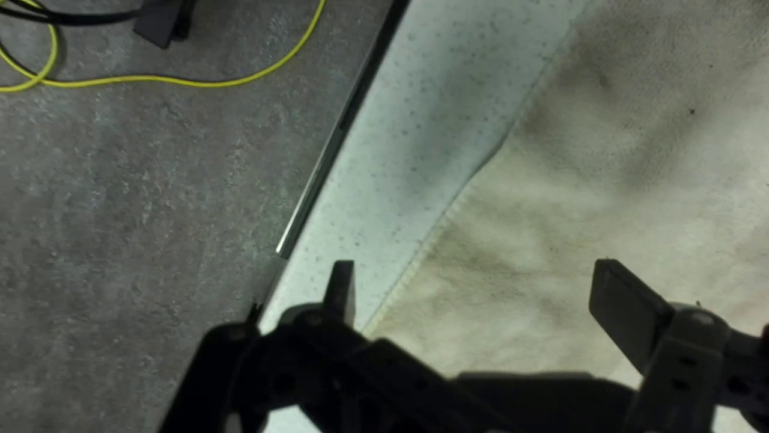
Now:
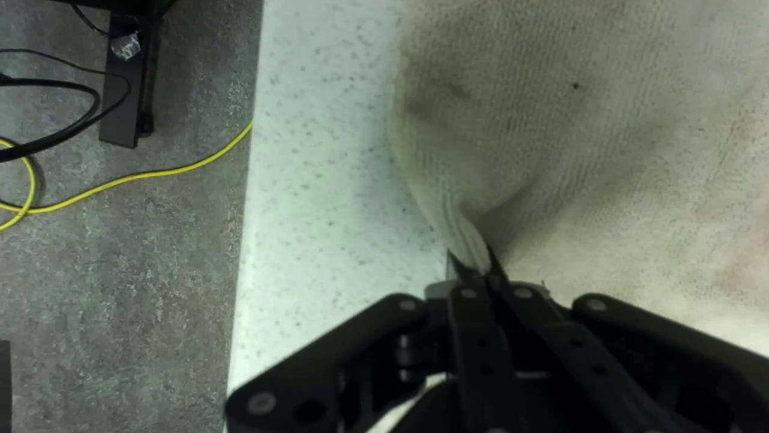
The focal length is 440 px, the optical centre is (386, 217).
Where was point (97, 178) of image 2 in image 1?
[118, 67]
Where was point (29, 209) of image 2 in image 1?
[43, 79]
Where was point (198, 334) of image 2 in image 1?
[178, 246]
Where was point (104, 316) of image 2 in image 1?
[91, 204]
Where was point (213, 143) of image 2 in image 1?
[242, 67]
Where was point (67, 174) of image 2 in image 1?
[90, 55]
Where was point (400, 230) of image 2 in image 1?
[466, 191]
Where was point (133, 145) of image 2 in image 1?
[164, 46]
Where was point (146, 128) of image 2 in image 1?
[181, 33]
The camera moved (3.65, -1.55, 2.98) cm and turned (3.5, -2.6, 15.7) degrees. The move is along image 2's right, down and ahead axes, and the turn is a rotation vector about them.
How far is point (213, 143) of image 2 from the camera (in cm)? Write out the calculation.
In image 1: (242, 67)
Lens distortion: small
Corrected for the turn = (242, 67) rotated by (-3.5, 2.6, -15.7) degrees = (235, 138)
Parallax in x = 235 − 213 = 22 px
Pixels from centre = 235 − 386 = -151 px
Depth = (focal length × move right − pixels from centre × move ahead) / parallax = (440 × 3.65 − (-151) × 2.98) / 22 = (1606 − (-449.98)) / 22 = 2055.98 / 22 = 93.5 cm
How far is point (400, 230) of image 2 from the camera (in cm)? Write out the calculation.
In image 1: (466, 191)
Lens distortion: small
Corrected for the turn = (466, 191) rotated by (-3.5, 2.6, -15.7) degrees = (480, 194)
Parallax in x = 480 − 400 = 80 px
Pixels from centre = 480 − 386 = 94 px
Depth = (focal length × move right − pixels from centre × move ahead) / parallax = (440 × 3.65 − 94 × 2.98) / 80 = (1606 − 280.12) / 80 = 1325.88 / 80 = 16.6 cm
